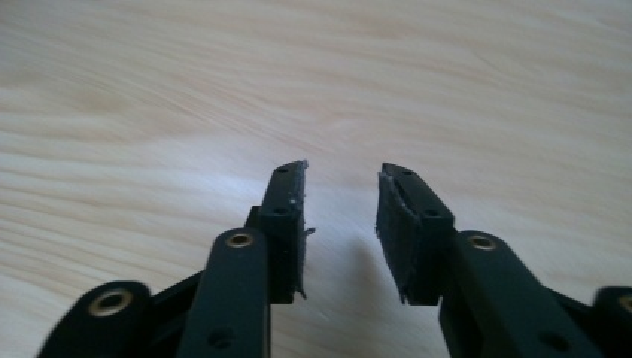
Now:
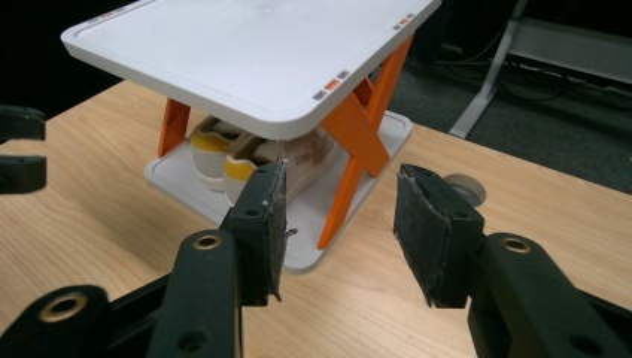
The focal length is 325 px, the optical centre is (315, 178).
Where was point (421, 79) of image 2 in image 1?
out of view
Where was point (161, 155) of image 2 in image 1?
out of view
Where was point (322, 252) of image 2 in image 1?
out of view
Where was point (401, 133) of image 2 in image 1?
out of view
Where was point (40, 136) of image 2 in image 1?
out of view
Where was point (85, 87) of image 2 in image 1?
out of view
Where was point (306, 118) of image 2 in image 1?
out of view
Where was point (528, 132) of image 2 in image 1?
out of view
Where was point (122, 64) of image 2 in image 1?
out of view
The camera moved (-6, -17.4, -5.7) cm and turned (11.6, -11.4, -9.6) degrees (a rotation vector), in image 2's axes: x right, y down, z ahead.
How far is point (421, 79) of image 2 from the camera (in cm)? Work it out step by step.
In image 1: out of view, so can't triangulate
Depth ≈ 171.0 cm
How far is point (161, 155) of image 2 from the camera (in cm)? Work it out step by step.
In image 1: out of view, so can't triangulate
Depth ≈ 39.2 cm
